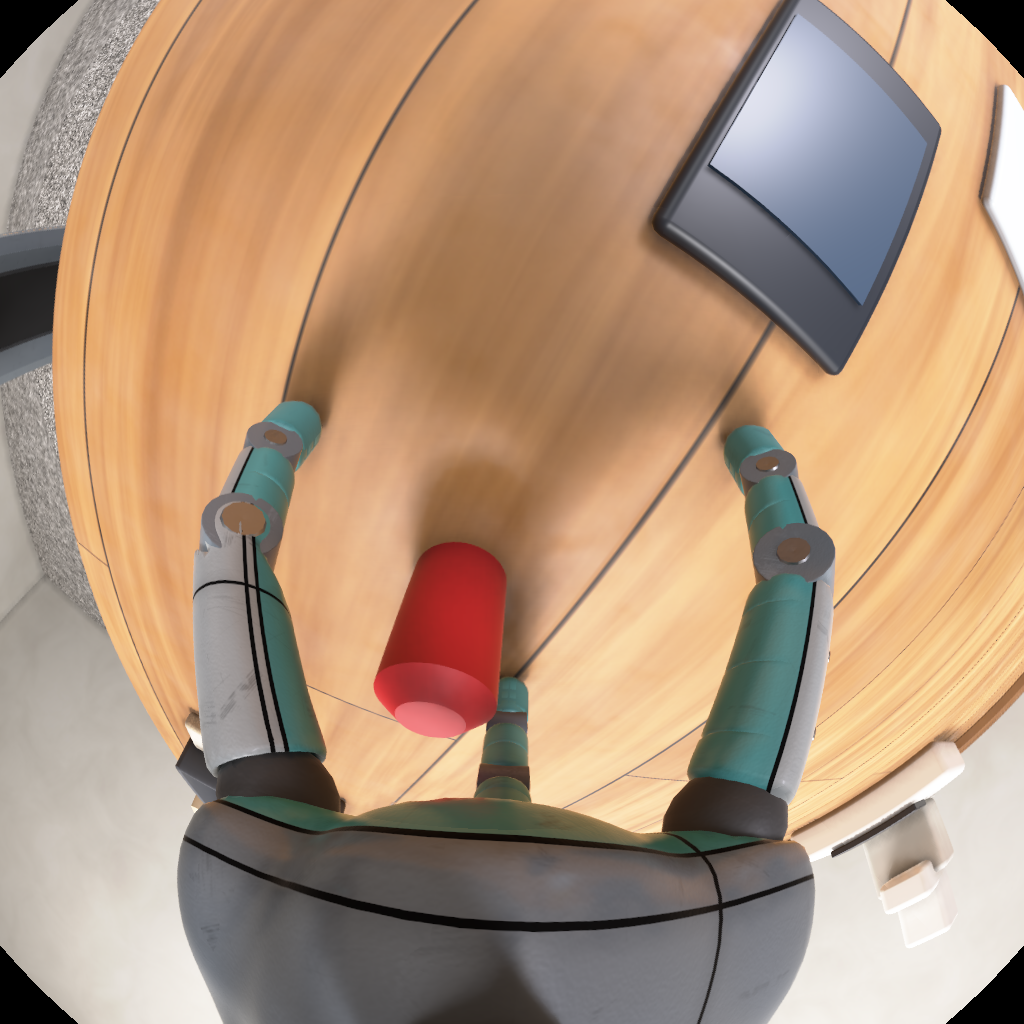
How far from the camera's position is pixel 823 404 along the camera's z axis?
10.9 cm

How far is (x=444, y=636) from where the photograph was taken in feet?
0.345

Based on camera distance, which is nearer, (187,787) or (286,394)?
(286,394)

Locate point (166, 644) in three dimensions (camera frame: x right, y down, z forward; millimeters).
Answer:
(-247, 95, 204)

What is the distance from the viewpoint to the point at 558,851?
2.1cm

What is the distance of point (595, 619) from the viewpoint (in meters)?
0.161

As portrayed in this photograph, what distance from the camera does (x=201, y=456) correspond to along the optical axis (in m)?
0.130

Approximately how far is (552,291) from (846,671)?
281mm

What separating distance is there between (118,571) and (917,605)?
0.513 metres

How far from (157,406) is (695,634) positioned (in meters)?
0.255

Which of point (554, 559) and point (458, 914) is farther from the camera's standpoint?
point (554, 559)

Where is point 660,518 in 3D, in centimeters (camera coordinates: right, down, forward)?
(5.2, 0.2, 13.6)

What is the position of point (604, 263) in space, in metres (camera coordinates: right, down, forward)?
(0.026, -0.069, 0.095)

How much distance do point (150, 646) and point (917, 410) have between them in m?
0.482

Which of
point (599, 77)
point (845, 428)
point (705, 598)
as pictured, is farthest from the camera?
point (705, 598)

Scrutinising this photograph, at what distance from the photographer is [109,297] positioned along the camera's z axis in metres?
0.092

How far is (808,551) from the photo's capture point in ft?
0.203

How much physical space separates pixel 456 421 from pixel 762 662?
4.06 inches

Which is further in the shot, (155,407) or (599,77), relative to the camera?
(155,407)

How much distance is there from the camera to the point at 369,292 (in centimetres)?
10.1

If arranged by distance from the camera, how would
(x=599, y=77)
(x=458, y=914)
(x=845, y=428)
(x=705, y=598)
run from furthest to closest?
(x=705, y=598), (x=845, y=428), (x=599, y=77), (x=458, y=914)

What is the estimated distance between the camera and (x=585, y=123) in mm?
73

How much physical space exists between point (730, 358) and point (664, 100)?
0.084 metres
